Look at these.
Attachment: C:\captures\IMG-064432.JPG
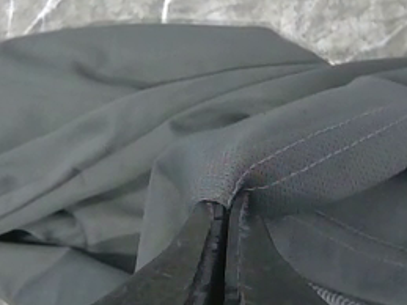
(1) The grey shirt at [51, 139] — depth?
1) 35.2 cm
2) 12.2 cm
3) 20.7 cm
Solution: 1
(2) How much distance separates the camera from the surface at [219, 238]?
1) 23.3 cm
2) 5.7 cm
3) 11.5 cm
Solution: 3
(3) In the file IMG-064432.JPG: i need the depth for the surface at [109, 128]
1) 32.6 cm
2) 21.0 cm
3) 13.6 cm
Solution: 1
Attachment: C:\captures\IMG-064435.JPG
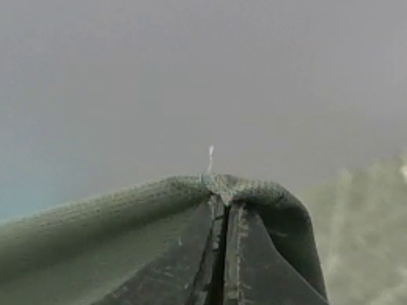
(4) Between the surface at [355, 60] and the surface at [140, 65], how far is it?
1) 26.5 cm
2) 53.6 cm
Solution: 1
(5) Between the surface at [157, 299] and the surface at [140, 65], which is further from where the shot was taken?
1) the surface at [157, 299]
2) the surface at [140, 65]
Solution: 2
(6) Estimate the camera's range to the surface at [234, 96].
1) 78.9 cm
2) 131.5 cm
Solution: 1
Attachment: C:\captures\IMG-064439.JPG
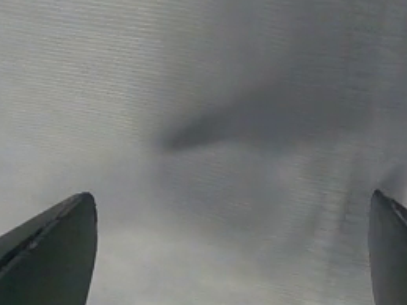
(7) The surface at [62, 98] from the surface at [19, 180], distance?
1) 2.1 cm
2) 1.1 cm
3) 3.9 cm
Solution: 3
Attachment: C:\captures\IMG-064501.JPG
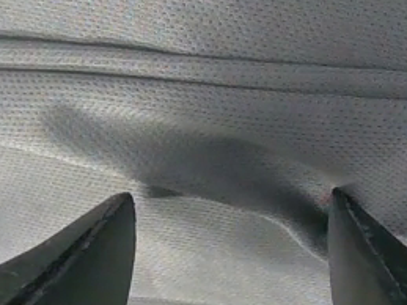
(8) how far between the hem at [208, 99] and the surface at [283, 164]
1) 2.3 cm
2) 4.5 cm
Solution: 1
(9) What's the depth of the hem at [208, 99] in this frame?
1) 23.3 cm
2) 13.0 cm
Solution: 2
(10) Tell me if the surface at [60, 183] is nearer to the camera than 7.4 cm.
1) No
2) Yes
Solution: 1
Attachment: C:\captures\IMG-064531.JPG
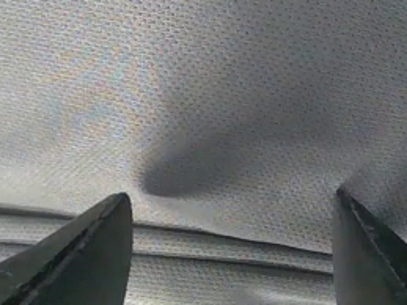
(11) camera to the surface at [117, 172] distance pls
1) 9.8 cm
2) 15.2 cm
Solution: 2
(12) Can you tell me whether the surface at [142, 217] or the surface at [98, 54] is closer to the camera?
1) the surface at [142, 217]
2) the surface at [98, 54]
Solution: 2
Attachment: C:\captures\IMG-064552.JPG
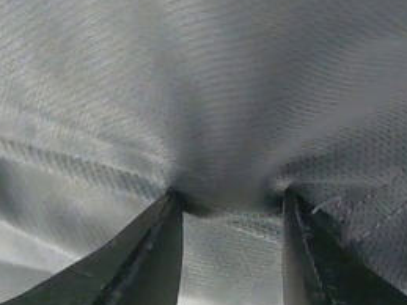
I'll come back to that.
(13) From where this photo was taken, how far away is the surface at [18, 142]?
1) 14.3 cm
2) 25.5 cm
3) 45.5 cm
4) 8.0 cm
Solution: 1
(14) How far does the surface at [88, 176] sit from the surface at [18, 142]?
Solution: 1.8 cm
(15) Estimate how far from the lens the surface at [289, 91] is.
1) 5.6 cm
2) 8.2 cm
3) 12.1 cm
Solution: 3
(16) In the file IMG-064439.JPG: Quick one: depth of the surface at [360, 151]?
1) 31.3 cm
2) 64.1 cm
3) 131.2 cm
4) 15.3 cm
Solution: 4
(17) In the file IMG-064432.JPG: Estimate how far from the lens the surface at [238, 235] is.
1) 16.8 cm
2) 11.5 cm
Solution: 2
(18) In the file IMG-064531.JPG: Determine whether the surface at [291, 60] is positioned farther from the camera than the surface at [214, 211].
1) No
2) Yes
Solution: 1
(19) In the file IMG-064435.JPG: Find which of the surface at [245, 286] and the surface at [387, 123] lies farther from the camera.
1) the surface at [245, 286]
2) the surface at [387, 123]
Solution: 2
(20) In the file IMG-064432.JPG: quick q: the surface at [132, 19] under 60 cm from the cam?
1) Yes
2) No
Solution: 1
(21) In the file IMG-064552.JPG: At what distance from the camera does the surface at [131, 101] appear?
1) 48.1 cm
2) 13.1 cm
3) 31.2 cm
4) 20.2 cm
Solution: 2
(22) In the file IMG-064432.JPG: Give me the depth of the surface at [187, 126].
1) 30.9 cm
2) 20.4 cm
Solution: 1
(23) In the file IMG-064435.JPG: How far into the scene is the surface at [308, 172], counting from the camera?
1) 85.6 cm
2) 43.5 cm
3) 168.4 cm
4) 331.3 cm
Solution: 1
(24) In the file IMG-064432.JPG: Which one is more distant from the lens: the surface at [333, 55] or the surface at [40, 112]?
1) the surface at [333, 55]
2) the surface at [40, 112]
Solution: 2
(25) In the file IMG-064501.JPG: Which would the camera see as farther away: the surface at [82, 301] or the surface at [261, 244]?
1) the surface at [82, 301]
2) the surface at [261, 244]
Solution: 2
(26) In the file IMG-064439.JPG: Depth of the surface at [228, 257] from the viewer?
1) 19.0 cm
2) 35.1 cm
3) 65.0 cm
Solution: 1
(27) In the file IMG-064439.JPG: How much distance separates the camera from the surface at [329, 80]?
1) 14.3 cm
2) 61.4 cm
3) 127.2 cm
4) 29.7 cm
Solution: 1
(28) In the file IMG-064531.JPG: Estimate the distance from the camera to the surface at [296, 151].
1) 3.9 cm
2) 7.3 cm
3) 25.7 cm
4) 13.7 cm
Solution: 4
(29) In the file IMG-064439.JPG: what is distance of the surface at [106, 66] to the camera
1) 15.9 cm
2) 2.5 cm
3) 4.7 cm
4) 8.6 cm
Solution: 1
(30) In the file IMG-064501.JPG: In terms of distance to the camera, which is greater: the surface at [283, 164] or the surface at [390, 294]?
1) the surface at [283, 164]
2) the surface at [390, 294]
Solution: 1
